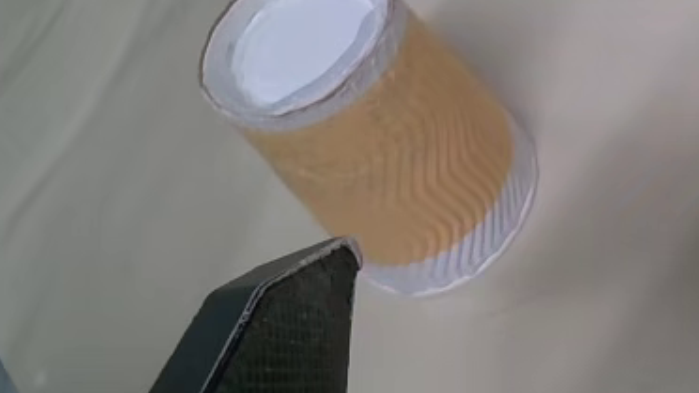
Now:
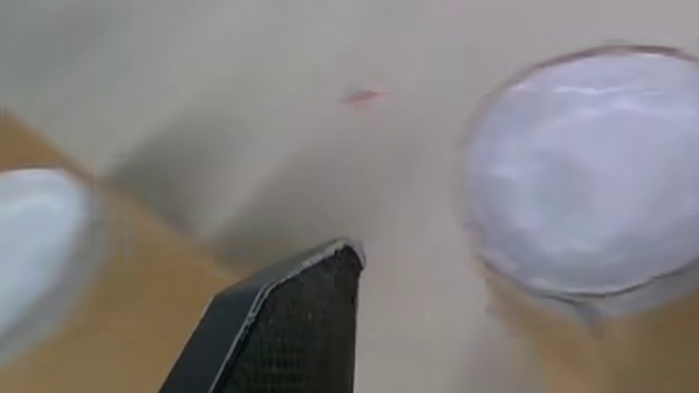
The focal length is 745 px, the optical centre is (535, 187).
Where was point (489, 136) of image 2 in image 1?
out of view
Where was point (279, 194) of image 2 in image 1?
[469, 9]
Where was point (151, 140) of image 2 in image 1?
out of view
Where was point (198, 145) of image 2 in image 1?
out of view
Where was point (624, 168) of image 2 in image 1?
out of view
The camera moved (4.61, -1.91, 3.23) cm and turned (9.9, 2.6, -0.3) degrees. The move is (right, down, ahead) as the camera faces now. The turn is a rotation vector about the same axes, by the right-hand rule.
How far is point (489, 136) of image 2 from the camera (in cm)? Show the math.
In image 1: out of view, so can't triangulate
Depth by eye ≈ 12.6 cm
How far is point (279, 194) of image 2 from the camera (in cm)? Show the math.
In image 1: (469, 9)
Lens distortion: small
With the camera's turn undone = (469, 9) rotated by (-9.9, -2.6, 0.3) degrees = (437, 140)
Disparity in x = 437 − 279 = 158 px
Pixels from centre = 437 − 535 = -98 px
Depth = (focal length × move right − pixels from centre × move ahead) / disparity = (745 × 4.61 − (-98) × 3.23) / 158 = (3434.45 − (-316.54)) / 158 = 3750.99 / 158 = 23.7 cm
